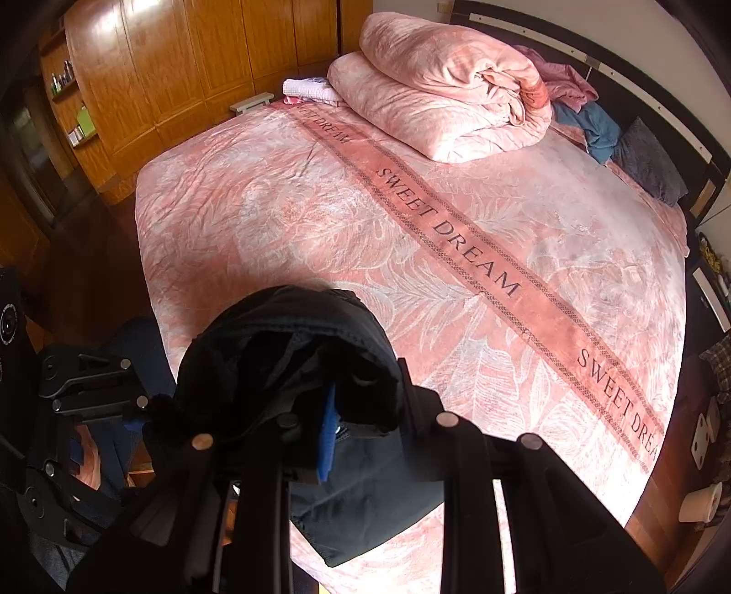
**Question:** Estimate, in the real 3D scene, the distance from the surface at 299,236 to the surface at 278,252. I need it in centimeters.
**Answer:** The distance is about 5.5 cm.

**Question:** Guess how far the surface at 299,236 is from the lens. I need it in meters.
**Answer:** 0.520 m from the camera.

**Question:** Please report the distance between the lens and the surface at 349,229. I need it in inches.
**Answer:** 20.9 in.

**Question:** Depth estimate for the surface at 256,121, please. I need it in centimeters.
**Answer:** Approximately 81.6 cm.

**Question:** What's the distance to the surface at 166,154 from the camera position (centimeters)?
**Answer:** 77.5 cm, roughly.

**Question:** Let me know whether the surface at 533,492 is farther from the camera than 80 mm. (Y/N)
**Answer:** N.

